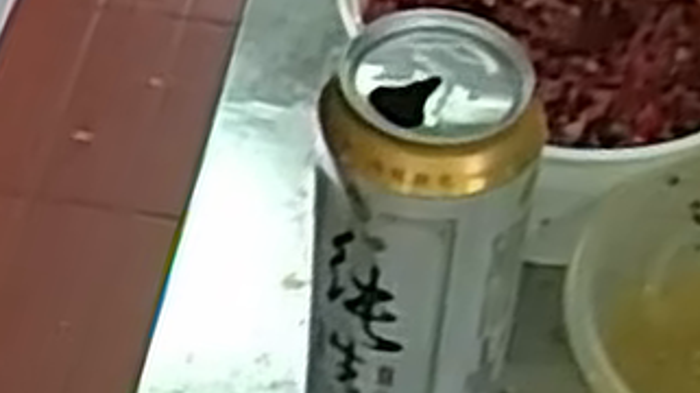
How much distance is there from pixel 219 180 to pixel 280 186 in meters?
0.025

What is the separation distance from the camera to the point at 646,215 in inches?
23.48

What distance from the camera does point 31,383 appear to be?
1621mm

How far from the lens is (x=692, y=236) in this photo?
22.98 inches

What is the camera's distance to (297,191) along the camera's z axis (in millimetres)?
701

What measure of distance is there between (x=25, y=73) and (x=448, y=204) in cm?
155.0

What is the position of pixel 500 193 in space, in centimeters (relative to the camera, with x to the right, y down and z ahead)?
(4.2, -0.1, 48.0)

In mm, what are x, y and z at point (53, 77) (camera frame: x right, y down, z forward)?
(-338, -135, 1957)

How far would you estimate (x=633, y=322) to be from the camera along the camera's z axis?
1.835 feet

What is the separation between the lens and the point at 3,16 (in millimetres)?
2000

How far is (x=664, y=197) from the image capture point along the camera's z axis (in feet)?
1.968

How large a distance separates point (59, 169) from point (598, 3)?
1200 mm

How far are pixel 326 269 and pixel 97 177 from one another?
128.2 cm

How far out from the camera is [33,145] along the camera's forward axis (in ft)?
6.090

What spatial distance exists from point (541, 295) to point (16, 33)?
145.9 cm

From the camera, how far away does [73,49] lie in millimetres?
1988

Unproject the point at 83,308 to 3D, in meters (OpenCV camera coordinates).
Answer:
(-0.261, 0.110, 1.672)
